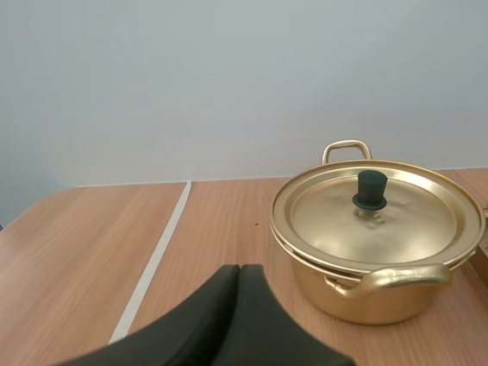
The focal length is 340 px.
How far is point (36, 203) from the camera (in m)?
0.475
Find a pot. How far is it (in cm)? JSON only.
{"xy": [374, 233], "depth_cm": 25.3}
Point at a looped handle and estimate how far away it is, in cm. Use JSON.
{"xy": [347, 142], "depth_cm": 36.1}
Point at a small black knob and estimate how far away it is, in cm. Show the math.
Location: (372, 181)
Edge pixels: (369, 170), (369, 210)
Span in the image = 210 - 170 = 40 px
Real span ≈ 3.2 cm
Depth = focal length × real span / span in the image = 340 × 3.2 / 40 = 27.2 cm
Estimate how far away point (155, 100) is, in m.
0.433
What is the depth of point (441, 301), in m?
0.286
